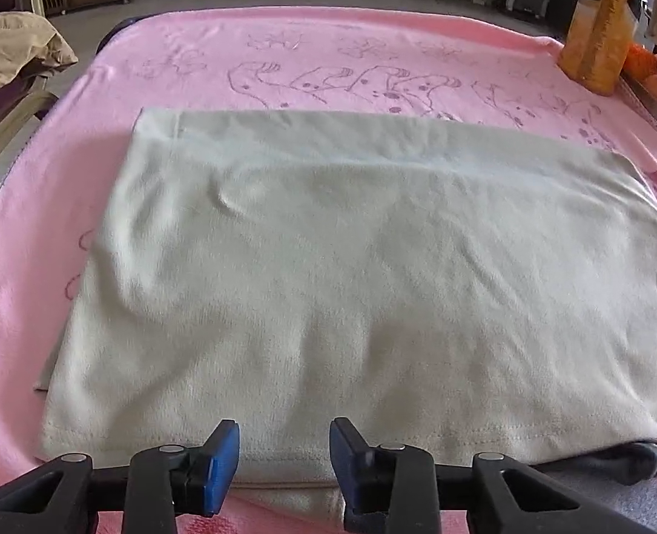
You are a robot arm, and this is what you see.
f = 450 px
Measure how much further back point x=347, y=146 is relative to point x=63, y=385.
=> Around 12.9 centimeters.
Need the closer of point x=253, y=189 and point x=549, y=111 to the camera.
=> Point x=253, y=189.
Point x=638, y=171 closer than 23 centimeters to the lens?
=> No.
Does the camera see point x=375, y=180 from a shorter distance than point x=281, y=421?
=> No.
